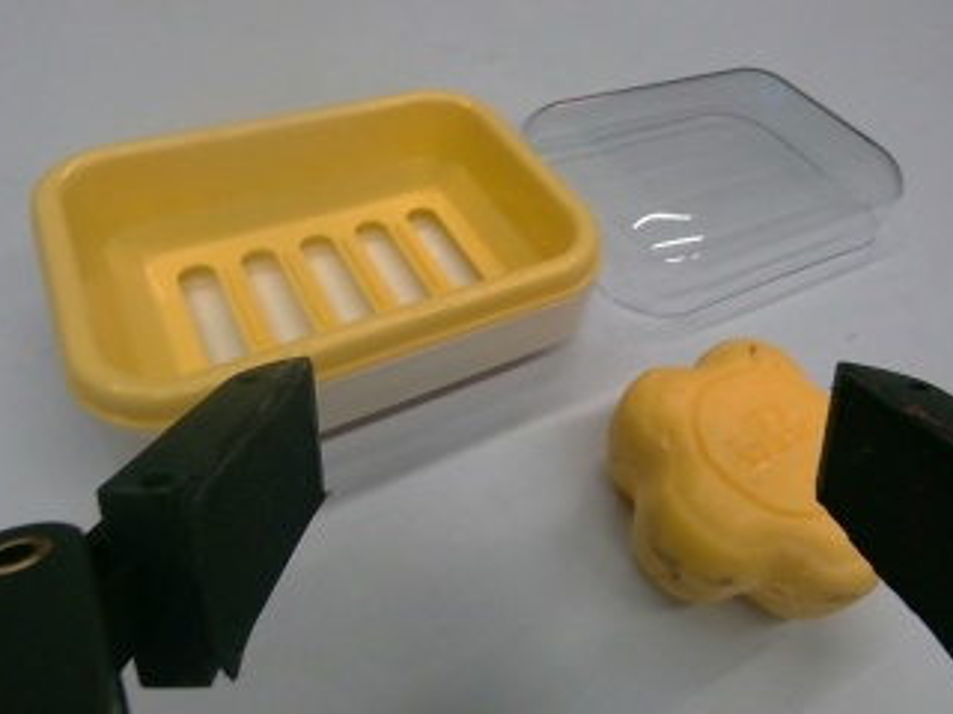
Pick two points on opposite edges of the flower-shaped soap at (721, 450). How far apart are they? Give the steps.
Actual size: about 5.7 cm
Endpoints: (697, 362), (767, 611)
Apparent size = sqrt((767 - 697)^2 + (611 - 362)^2) = 259 px
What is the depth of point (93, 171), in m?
0.166
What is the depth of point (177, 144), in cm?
17.4
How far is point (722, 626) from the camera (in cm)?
14.6
